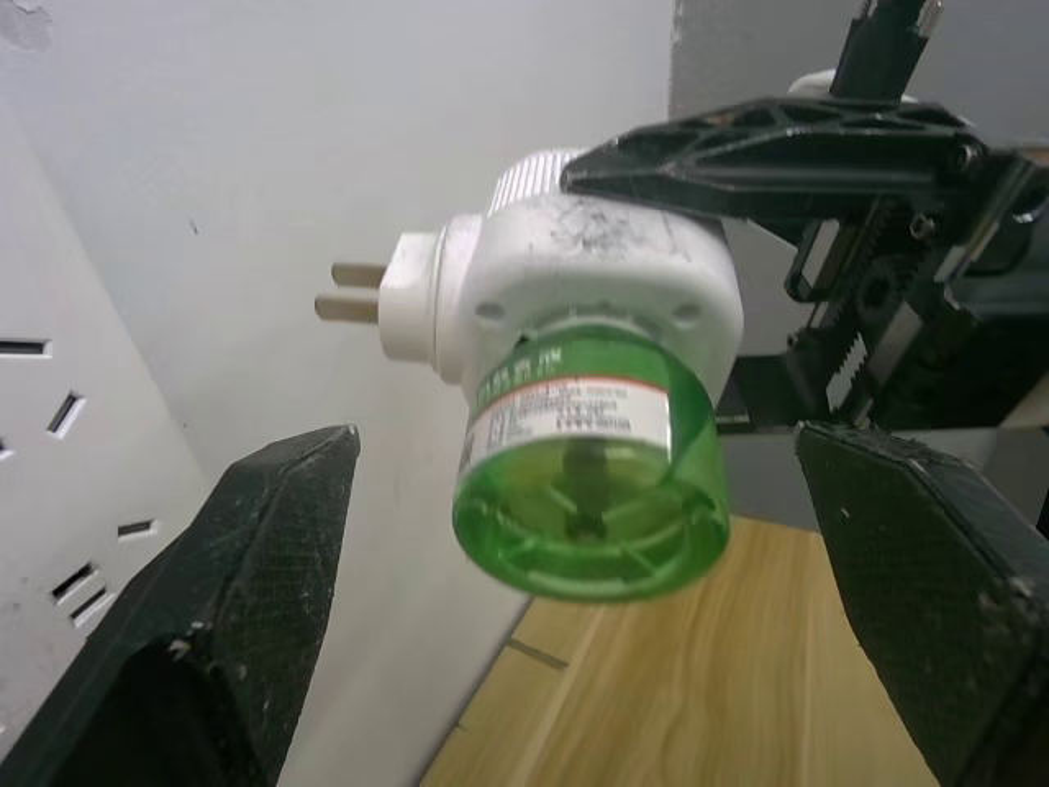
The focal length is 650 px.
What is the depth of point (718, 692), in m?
0.40
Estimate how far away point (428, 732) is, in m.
0.36
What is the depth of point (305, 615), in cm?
7.8
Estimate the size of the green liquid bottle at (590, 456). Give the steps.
Real span ~ 4.4 cm
Edge pixels: (590, 325), (590, 600)
Span in the image = 600 - 325 = 275 px
